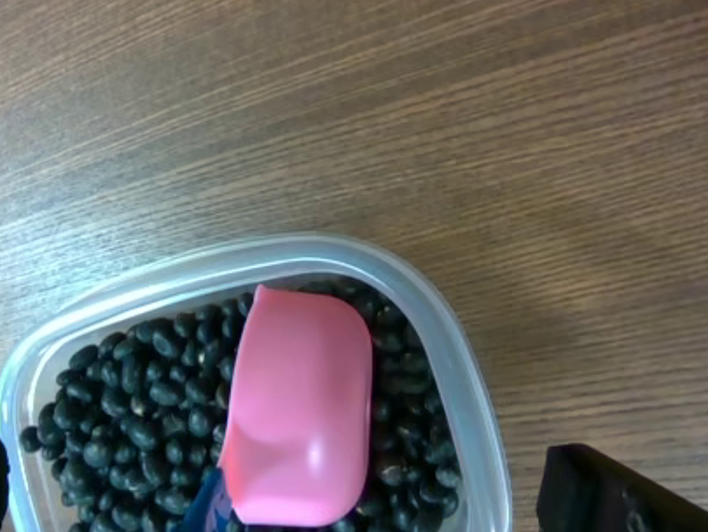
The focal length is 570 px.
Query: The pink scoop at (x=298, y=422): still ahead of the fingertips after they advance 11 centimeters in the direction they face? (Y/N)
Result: N.
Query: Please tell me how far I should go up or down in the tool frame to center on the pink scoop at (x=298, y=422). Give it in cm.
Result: 3.5 centimeters down.
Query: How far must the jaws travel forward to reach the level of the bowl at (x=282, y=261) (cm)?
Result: 7.3 centimeters.
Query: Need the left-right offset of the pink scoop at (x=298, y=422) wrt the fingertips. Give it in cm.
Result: 0.4 centimeters right.
